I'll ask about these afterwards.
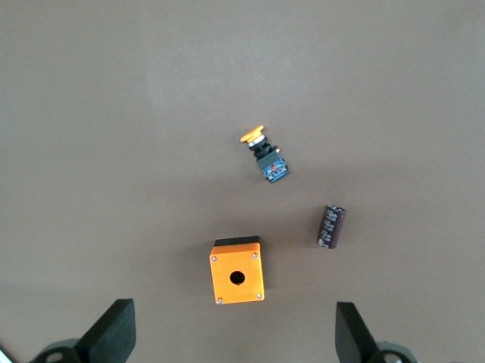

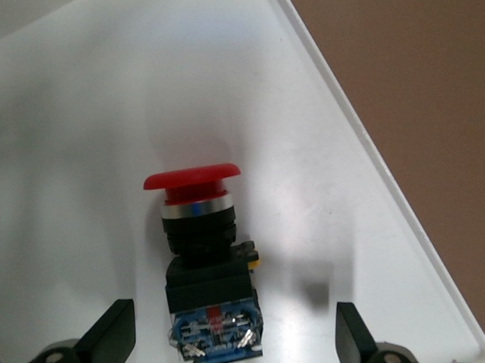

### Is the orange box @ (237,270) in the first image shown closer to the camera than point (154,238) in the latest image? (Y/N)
N

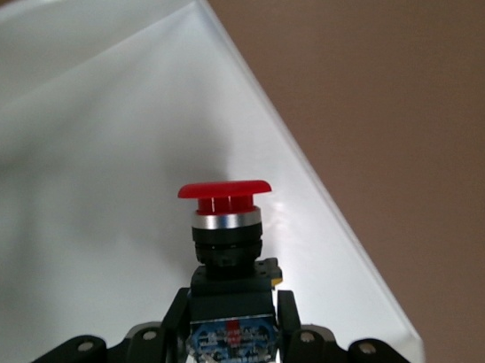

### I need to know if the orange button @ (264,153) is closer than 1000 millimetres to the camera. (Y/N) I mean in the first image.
Y

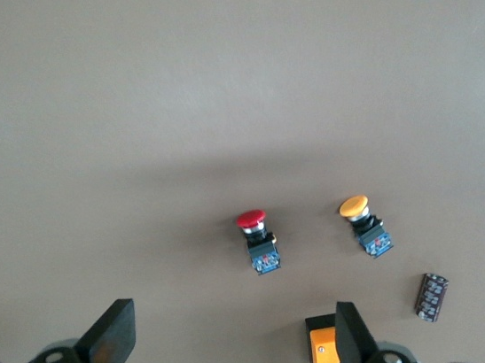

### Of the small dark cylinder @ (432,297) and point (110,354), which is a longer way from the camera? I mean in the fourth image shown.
small dark cylinder @ (432,297)

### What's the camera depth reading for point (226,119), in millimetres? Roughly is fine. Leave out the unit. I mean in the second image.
163

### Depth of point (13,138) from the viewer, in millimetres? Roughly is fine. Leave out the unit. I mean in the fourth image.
429

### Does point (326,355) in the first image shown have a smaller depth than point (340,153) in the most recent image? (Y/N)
N

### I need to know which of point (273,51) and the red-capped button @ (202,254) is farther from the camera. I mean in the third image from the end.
point (273,51)

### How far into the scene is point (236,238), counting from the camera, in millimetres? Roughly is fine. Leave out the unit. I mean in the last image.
460

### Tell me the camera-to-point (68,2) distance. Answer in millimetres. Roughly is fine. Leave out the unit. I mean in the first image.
488

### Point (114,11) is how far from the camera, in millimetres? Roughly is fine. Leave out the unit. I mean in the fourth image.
410

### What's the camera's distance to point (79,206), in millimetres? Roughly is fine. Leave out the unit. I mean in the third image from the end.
162

